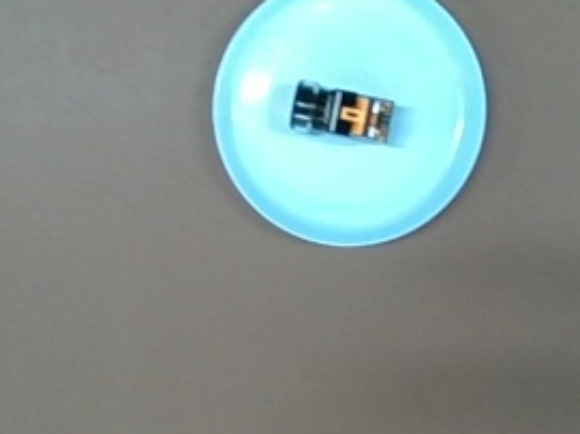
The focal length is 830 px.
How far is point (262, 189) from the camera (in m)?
0.584
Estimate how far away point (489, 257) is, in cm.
59.7
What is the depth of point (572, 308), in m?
0.601
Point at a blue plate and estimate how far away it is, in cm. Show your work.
Position in the image: (341, 31)
Edge pixels: (212, 109), (484, 109)
Span in the image = 484 − 212 = 272 px
Physical span ≈ 18.6 cm
Distance = focal length × physical span ÷ span in the image = 830 × 18.6 ÷ 272 = 56.8 cm
